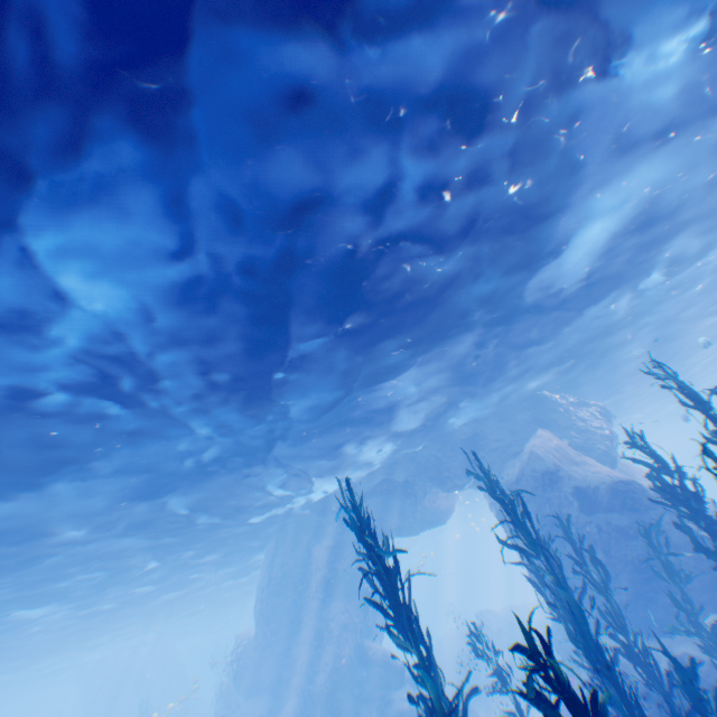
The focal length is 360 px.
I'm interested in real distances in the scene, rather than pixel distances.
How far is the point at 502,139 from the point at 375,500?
783 inches

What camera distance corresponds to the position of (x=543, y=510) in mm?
14664

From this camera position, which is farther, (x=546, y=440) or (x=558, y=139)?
(x=546, y=440)

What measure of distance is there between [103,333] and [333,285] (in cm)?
495

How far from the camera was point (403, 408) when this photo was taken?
49.9ft

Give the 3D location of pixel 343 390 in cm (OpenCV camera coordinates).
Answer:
(-52, 110, 1241)

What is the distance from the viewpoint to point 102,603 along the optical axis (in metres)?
23.8

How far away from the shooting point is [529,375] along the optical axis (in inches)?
667

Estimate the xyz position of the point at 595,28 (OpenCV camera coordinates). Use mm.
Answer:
(3919, -5457, 5930)

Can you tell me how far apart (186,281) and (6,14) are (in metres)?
3.94

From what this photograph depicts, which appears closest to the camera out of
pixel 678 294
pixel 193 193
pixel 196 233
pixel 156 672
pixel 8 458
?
pixel 193 193

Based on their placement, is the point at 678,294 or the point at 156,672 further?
the point at 156,672

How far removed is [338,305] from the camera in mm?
9055

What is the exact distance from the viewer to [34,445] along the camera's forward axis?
31.0 ft

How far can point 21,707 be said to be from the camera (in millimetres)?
55969

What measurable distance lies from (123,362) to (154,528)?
12067 mm

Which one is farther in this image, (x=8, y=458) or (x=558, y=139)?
(x=8, y=458)

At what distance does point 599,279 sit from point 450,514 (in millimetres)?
17219

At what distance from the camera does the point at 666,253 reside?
484 inches

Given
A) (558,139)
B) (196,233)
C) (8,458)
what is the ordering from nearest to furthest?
(196,233) → (558,139) → (8,458)

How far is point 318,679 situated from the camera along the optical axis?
64.8 ft

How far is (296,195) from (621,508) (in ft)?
46.9

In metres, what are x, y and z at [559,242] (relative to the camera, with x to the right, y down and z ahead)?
(5.59, -3.22, 9.96)
